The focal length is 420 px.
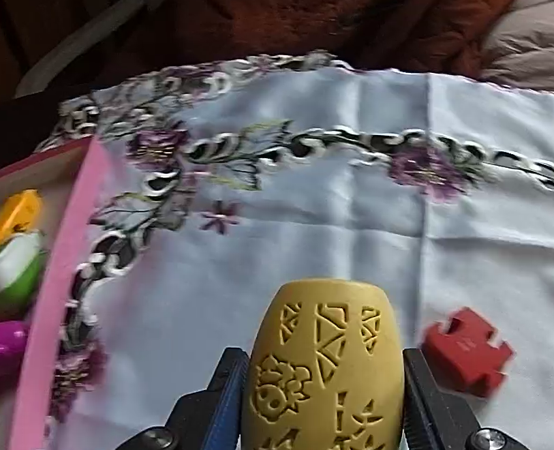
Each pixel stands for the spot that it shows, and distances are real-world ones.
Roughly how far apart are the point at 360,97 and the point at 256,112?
0.10 metres

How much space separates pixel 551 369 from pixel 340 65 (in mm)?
395

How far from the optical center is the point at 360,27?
1.881 ft

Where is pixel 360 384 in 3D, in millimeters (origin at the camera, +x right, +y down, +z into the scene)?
(20, 39, 97)

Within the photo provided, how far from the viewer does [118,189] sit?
0.33 meters

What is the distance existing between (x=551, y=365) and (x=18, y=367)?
31.8 cm

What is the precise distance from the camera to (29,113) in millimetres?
516

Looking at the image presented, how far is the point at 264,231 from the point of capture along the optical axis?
0.27m

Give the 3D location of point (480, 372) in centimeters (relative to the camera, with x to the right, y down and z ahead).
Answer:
(9.7, 7.1, 17.6)

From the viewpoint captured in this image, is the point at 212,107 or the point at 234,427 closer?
the point at 234,427

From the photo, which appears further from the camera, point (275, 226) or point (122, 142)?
point (122, 142)

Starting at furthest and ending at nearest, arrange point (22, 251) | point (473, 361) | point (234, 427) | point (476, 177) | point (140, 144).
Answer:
point (140, 144) > point (476, 177) > point (22, 251) > point (473, 361) > point (234, 427)

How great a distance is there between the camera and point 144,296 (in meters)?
0.26

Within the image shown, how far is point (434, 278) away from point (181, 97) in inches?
12.25

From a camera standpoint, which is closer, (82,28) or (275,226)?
(275,226)

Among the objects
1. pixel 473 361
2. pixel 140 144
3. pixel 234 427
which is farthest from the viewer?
pixel 140 144

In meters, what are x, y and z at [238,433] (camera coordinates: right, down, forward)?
(-0.011, 0.054, 0.100)

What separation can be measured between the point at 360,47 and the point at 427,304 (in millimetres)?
481

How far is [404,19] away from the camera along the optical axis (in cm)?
53.7

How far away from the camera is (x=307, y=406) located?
95mm

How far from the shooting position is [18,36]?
1.05m

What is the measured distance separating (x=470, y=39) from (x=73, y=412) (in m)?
0.62

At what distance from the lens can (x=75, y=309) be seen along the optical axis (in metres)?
0.26
